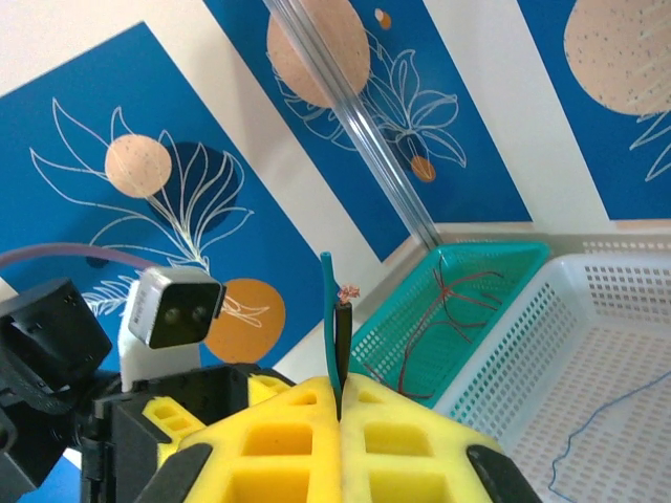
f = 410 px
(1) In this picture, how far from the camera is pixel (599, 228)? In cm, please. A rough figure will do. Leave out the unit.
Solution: 60
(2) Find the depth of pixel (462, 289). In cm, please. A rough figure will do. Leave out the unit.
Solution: 84
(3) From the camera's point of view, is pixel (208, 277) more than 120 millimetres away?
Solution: Yes
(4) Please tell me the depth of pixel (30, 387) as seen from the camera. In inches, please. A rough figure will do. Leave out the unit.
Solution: 10
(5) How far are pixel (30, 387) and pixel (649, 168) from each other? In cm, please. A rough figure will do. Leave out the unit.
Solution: 63
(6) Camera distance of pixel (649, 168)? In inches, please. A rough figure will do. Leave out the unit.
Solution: 19
